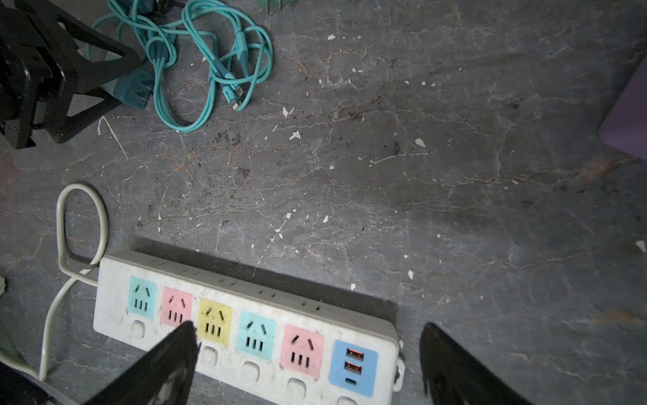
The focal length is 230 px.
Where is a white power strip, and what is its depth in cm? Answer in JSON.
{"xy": [293, 349], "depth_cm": 18.8}
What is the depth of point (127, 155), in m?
0.27
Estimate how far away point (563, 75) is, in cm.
16.8
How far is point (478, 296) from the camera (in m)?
0.18
